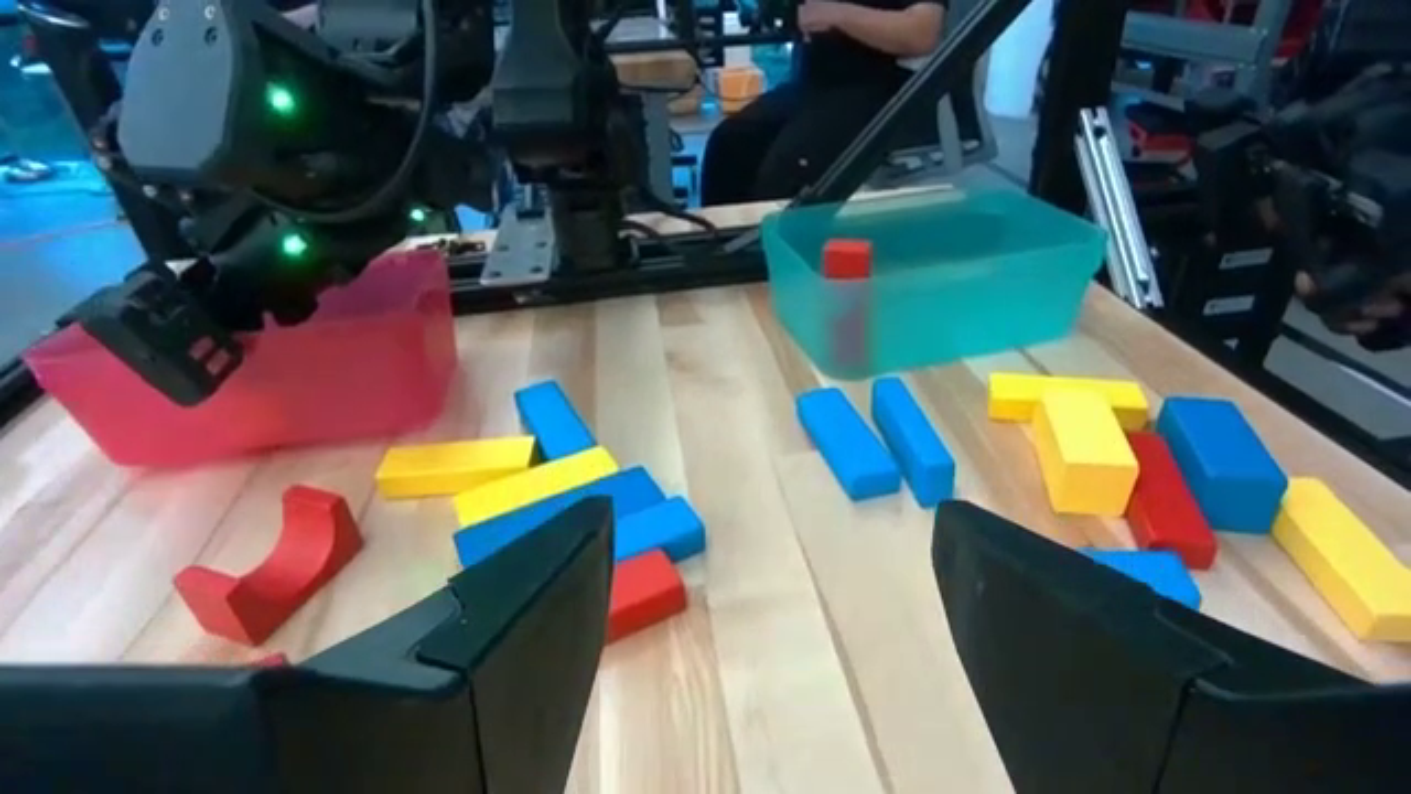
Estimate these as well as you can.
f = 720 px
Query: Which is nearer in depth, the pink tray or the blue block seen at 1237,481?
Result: blue block
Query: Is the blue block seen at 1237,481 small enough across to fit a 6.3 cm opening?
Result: Yes
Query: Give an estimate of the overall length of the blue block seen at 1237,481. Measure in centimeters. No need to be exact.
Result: 7
